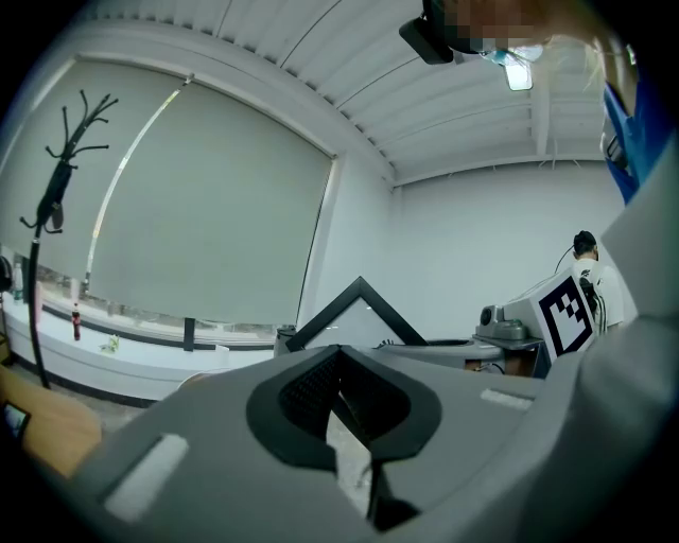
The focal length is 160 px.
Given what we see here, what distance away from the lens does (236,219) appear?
113.2cm

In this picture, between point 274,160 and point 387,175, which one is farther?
point 387,175

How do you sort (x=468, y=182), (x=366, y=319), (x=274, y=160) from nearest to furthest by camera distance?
1. (x=366, y=319)
2. (x=274, y=160)
3. (x=468, y=182)

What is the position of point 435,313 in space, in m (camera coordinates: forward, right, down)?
(1.666, 1.111, 0.533)

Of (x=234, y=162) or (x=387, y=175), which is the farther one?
(x=387, y=175)

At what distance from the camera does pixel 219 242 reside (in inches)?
41.49

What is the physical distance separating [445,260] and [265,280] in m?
1.964

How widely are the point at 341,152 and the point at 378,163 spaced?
54.4 centimetres

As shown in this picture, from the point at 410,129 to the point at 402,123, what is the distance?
5.08 inches

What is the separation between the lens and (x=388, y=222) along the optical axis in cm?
230.2

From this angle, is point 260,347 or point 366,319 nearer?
point 366,319

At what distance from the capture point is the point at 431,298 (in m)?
1.741

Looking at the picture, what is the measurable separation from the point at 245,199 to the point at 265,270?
0.634 m

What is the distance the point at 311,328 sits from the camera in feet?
0.546

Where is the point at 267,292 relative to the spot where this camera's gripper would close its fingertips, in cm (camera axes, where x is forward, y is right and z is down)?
(123.6, -64.8, 16.5)

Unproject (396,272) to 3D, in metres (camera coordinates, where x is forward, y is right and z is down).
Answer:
(2.115, 0.769, 0.059)

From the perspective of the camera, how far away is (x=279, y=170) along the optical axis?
1.349 m

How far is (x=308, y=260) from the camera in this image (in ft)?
5.337

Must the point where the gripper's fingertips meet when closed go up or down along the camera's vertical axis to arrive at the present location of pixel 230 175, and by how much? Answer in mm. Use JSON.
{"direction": "up", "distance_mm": 814}

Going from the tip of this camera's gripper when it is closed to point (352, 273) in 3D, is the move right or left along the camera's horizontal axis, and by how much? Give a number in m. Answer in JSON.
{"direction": "right", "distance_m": 0.134}

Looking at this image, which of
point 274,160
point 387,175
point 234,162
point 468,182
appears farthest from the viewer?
point 387,175

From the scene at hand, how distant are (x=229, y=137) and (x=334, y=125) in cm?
107.4

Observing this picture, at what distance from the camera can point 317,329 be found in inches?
6.48

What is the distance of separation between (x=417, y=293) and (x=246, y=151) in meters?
2.365

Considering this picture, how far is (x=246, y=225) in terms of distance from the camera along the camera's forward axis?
119.6 centimetres

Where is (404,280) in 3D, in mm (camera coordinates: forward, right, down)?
(2011, 850, 168)

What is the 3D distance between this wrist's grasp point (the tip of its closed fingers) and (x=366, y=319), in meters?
0.049
